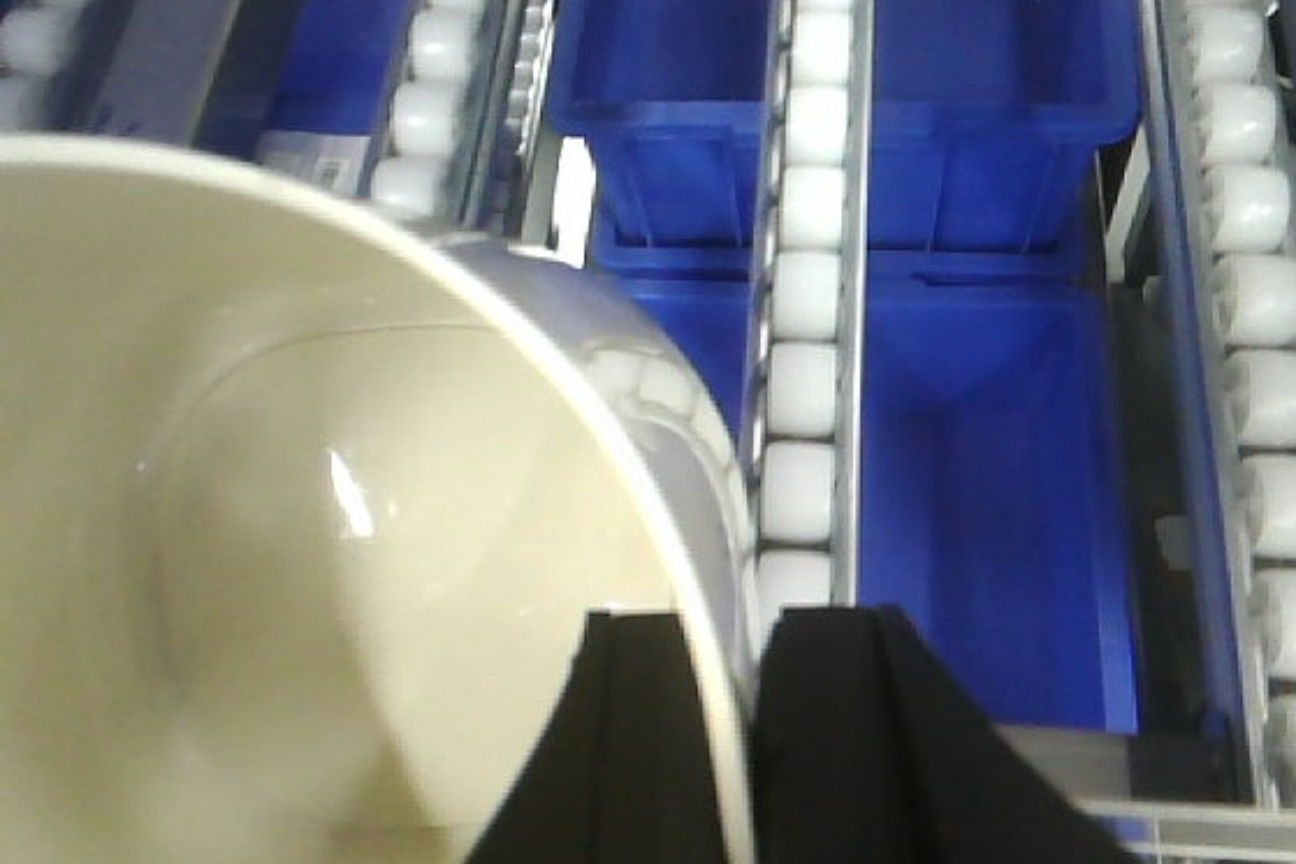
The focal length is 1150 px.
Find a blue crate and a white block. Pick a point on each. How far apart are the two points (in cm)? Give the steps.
Blue crate: at (1007, 12), depth ≈ 87.7 cm
White block: at (1290, 492), depth ≈ 34.7 cm
Difference in the image plane ≈ 31.4 cm
Depth difference = 87.7 - 34.7 = 53.0 cm
Straight-line distance = √(difference in the image plane² + depth difference²) = √(31.4² + 53.0²) = 61.6 cm
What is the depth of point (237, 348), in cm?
16.4
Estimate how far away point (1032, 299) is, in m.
0.797
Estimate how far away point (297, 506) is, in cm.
17.7
